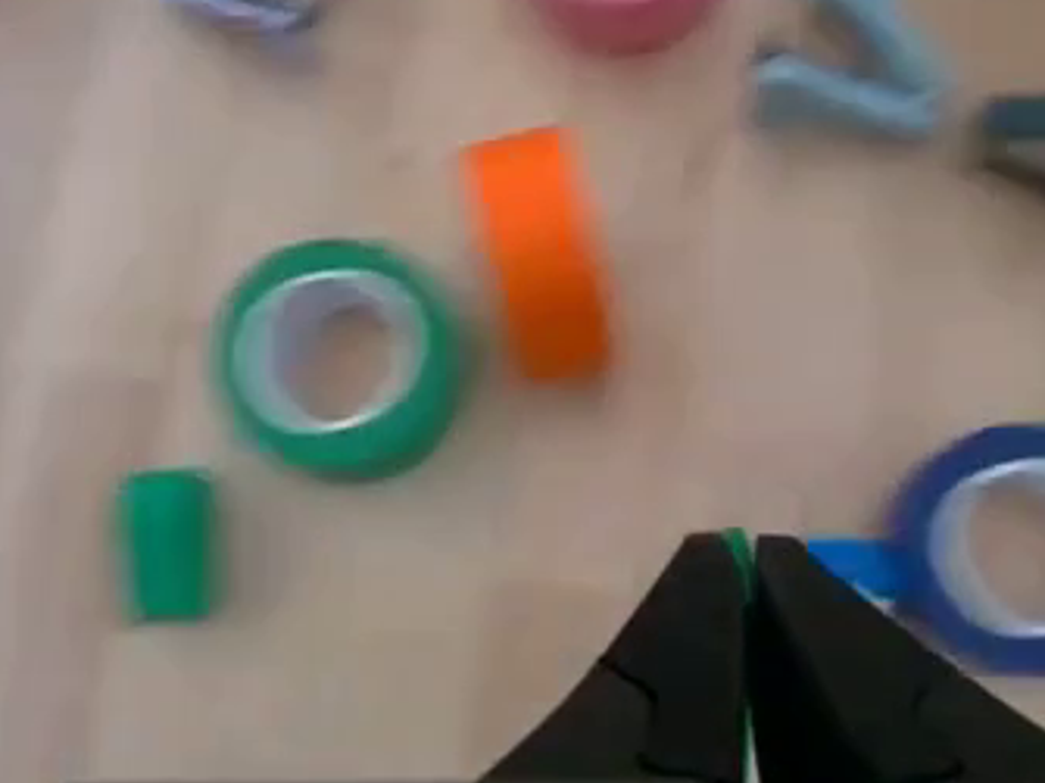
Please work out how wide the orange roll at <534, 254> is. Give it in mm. 26 millimetres
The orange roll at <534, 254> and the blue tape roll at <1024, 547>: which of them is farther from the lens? Looks like the blue tape roll.
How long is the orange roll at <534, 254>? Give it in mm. I'd put the orange roll at <534, 254> at 59 millimetres.
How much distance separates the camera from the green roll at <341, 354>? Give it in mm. Depth: 277 millimetres.
